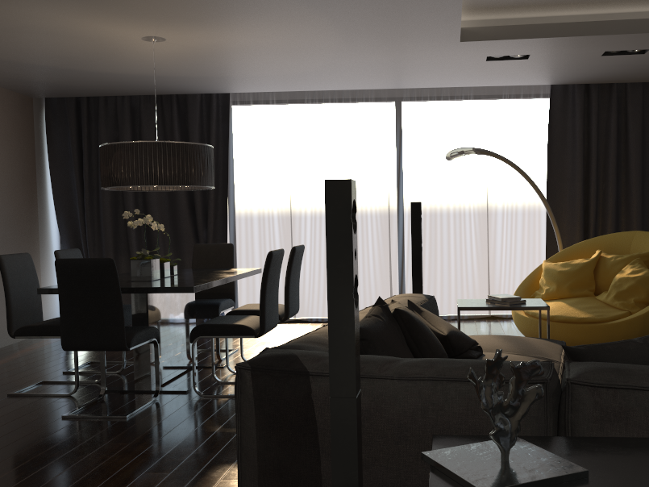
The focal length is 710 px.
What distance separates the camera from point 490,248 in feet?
25.6

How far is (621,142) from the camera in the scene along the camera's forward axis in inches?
291

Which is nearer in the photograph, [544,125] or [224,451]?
[224,451]

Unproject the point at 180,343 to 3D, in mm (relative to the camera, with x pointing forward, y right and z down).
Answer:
(5469, -1093, 758)

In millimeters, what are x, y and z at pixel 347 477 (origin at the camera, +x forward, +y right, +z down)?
(1895, 63, 629)

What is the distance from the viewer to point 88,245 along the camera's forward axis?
790 cm

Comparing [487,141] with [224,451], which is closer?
[224,451]

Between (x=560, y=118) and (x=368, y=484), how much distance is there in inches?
238

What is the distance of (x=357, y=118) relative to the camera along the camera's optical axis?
25.8ft

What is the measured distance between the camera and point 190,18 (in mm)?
4750

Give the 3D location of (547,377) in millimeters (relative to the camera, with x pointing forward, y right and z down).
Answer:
(2084, 667, 403)

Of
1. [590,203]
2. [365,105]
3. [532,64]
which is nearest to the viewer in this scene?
[532,64]

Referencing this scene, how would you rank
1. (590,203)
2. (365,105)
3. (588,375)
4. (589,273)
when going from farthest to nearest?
(365,105), (590,203), (589,273), (588,375)

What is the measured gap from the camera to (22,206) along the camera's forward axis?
24.4ft

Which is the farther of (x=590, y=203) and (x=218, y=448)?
(x=590, y=203)

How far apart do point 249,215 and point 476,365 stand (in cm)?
596

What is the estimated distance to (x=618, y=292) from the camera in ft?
17.7

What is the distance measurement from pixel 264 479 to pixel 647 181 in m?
6.39

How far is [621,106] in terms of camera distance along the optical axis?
736 cm

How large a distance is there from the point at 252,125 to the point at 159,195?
1.28 metres

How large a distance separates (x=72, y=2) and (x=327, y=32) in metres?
1.70

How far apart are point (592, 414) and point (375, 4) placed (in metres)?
3.19

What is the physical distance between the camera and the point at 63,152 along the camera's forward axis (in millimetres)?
8048
